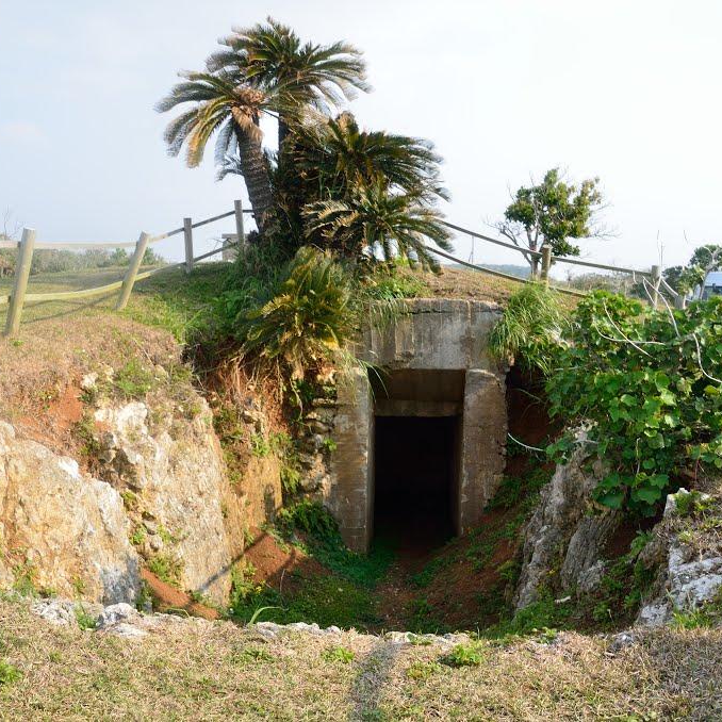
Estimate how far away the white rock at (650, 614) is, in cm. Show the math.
Opposite edges: (637, 615), (668, 615)
Real span ~ 18.6 cm
Span in pixels = 668 - 637 = 31 px
Focal length ~ 730 px
Distance from the camera = focal length * real span / span in pixels = 730 * 18.6 / 31 = 438.0 cm
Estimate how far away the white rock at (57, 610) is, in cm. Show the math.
Opposite edges: (31, 608), (76, 614)
Real span ~ 25.3 cm
Span in pixels = sqrt((76 - 31)**2 + (614 - 608)**2) = 45 px
Distance from the camera = focal length * real span / span in pixels = 730 * 25.3 / 45 = 410.4 cm
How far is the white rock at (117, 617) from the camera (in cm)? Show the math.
Opposite edges: (95, 625), (139, 613)
Real span ~ 26.0 cm
Span in pixels = sqrt((139 - 95)**2 + (625 - 613)**2) = 46 px
Distance from the camera = focal length * real span / span in pixels = 730 * 26.0 / 46 = 412.6 cm
